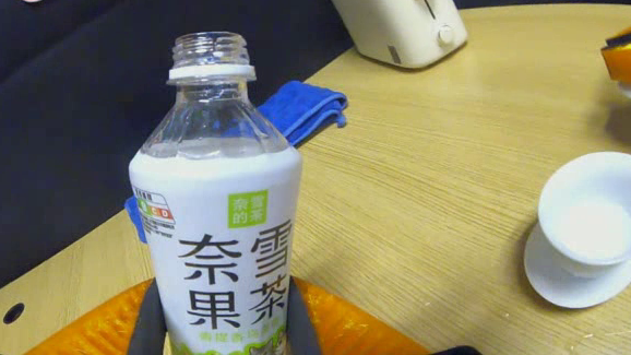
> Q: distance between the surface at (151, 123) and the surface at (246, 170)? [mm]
approximately 450 mm
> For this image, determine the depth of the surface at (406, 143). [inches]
approximately 15.4 in
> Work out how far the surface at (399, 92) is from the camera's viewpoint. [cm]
approximately 49.4 cm
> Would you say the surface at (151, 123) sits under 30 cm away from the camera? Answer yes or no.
no
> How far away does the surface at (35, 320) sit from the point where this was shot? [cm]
approximately 32.4 cm
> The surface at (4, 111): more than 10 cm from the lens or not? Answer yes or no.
yes
